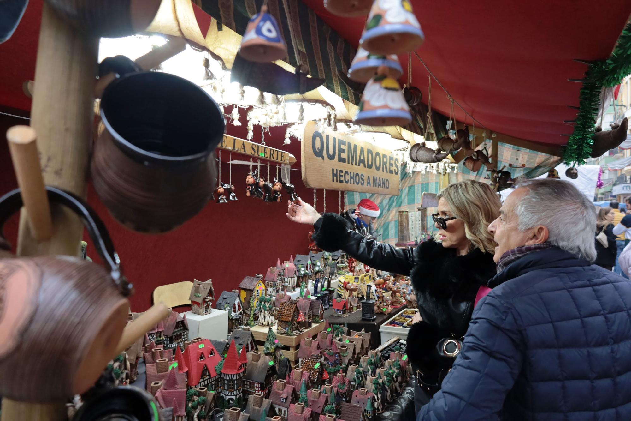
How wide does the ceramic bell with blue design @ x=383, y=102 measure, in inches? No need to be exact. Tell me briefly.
3 in

